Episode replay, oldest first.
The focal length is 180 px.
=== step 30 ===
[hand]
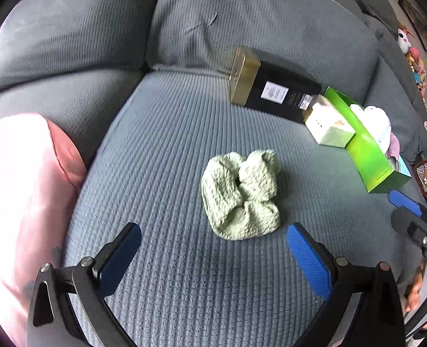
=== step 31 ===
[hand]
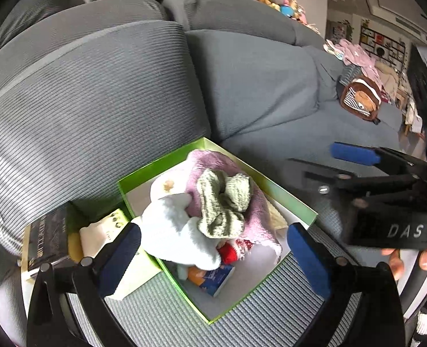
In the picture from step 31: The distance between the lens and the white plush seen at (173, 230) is 162 mm.
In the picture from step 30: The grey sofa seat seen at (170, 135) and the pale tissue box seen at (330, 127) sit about 257 mm from each other.
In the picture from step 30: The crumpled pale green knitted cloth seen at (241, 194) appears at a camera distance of 158 mm.
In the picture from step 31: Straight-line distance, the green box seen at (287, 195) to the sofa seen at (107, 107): 324 mm.
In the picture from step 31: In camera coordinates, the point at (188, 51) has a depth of 327 mm.
